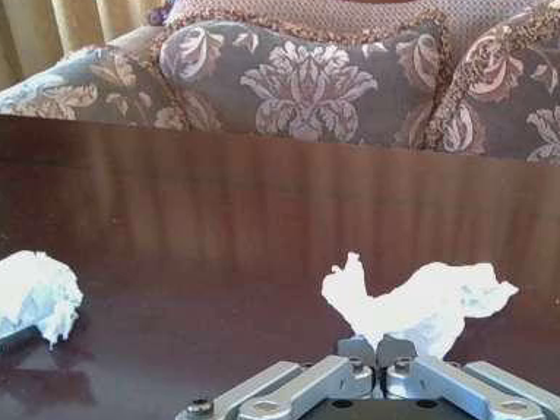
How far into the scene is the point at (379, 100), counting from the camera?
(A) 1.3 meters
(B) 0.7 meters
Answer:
A
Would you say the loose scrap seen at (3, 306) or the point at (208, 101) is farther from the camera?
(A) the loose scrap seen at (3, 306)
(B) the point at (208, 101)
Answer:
B
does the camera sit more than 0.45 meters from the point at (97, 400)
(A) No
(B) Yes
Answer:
A
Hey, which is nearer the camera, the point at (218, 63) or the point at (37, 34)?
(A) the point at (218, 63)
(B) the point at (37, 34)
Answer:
A
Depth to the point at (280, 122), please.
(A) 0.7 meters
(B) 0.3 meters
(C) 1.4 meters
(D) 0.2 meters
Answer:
C
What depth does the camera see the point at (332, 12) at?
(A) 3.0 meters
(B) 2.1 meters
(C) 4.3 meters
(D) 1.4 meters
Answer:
D
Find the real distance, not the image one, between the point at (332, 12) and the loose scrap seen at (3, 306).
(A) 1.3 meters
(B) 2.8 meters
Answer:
A
